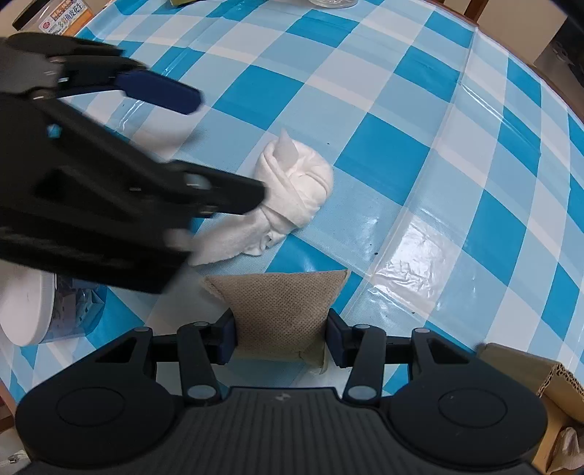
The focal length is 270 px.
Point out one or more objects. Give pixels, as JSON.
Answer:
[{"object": "tan mesh fabric pouch", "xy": [281, 307]}]

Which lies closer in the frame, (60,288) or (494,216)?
(60,288)

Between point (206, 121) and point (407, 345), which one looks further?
point (206, 121)

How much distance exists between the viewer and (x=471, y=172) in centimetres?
16.3

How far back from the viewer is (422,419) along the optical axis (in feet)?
0.156

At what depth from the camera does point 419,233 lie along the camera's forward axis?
16.3cm

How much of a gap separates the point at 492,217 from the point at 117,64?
0.255 m

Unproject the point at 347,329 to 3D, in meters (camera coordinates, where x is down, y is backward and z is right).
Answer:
(0.034, -0.113, 0.028)

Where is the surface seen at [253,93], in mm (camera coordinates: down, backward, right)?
(-123, -187, -24)

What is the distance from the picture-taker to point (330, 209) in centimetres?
17.0

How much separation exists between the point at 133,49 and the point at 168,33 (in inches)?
1.81

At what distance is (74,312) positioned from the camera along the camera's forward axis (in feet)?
0.490

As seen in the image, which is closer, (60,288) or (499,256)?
(60,288)

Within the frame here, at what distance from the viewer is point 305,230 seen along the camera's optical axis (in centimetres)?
17.0

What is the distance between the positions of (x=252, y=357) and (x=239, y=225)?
0.244 ft

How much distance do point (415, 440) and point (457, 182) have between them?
7.10 inches

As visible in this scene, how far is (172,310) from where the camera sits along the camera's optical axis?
0.172 metres

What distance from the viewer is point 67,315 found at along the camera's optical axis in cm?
14.0
